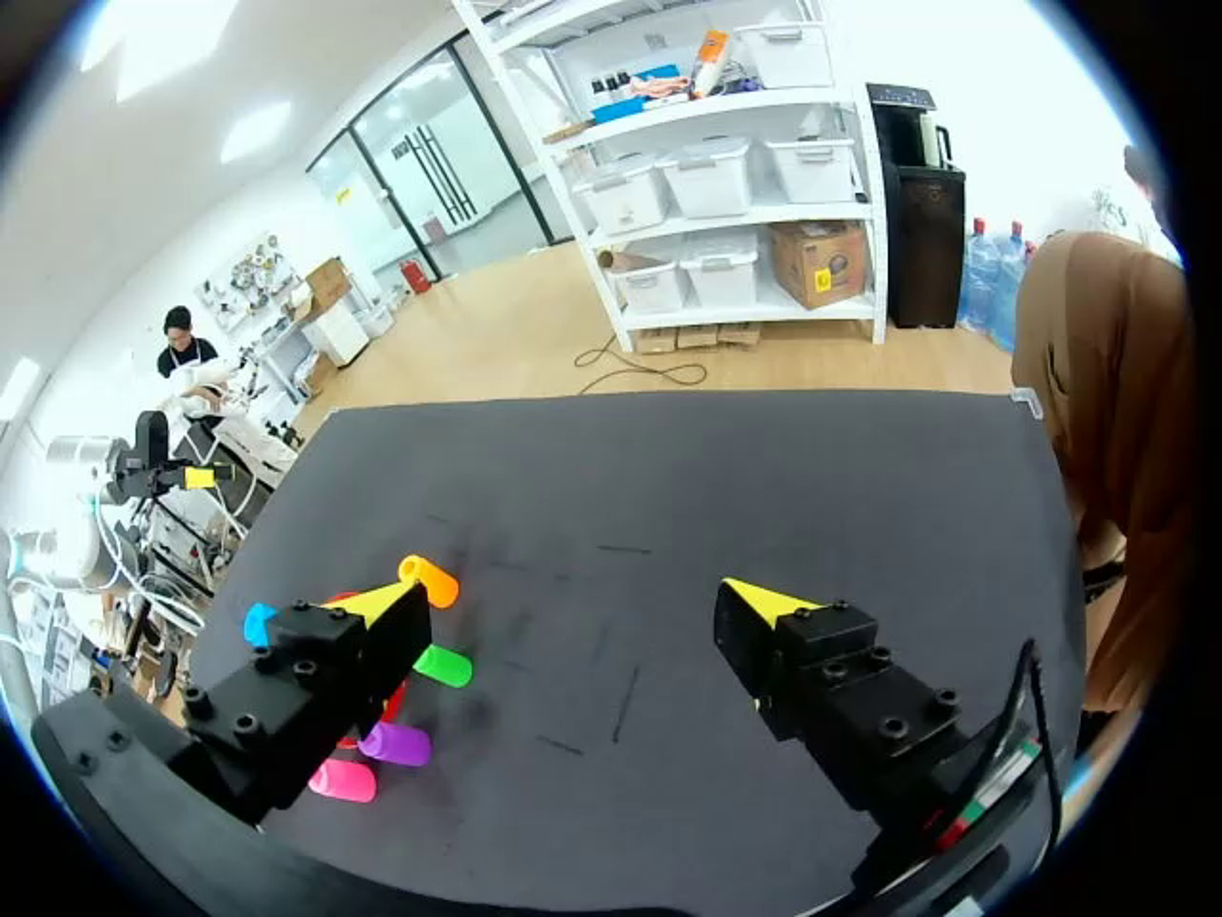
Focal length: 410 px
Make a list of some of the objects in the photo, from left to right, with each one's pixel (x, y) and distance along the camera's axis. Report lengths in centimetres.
- brown cardboard box: [325, 367], 346.6 cm
- brown cardboard box: [329, 283], 292.7 cm
- purple plastic cup: [386, 742], 20.7 cm
- orange plastic cup: [442, 589], 32.5 cm
- white plastic bin: [627, 193], 119.6 cm
- brown cardboard box: [646, 341], 174.2 cm
- white plastic bin: [661, 287], 149.1 cm
- brown cardboard box: [692, 337], 158.1 cm
- white plastic bin: [707, 178], 103.6 cm
- white plastic bin: [722, 266], 132.1 cm
- brown cardboard box: [745, 335], 146.3 cm
- white storage shelf: [772, 304], 136.7 cm
- white plastic bin: [810, 170], 89.9 cm
- brown cardboard box: [821, 264], 113.7 cm

